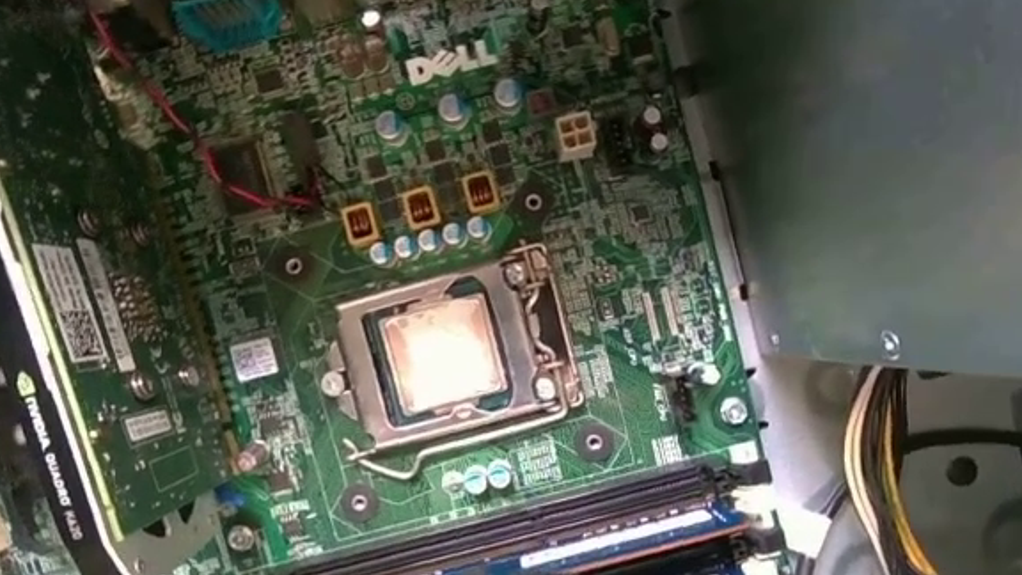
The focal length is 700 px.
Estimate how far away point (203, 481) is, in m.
0.186
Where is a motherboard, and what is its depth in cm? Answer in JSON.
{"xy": [355, 235], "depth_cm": 20.9}
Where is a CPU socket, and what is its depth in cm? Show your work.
Position in the image: (458, 359)
Opposite edges: (337, 402), (566, 331)
Span in pixels = sqrt((566 - 337)^2 + (402 - 331)^2) = 240 px
True span ≈ 7.3 cm
Distance = focal length * true span / span in pixels = 700 * 7.3 / 240 = 21.3 cm
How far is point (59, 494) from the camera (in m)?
0.148
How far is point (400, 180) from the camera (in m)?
0.211
